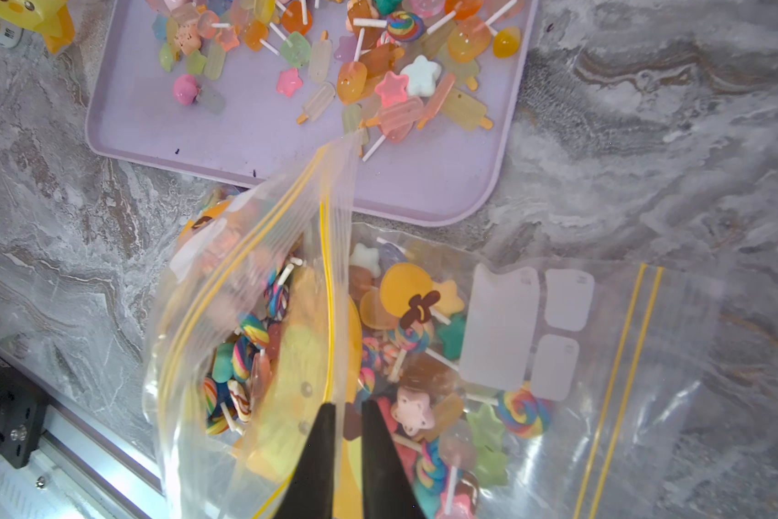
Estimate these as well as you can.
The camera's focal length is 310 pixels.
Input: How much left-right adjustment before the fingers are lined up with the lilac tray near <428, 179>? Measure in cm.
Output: About 5.1cm right, I think.
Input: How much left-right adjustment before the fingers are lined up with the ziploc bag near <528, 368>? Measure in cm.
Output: About 8.2cm right, I think.
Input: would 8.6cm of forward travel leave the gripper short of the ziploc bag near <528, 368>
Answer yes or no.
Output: no
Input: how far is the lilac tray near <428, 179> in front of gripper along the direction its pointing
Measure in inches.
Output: The lilac tray near <428, 179>: 5.0in.
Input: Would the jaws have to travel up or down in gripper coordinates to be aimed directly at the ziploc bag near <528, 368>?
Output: Move the gripper down.
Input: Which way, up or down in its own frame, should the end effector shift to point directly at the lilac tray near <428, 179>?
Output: Shift up.
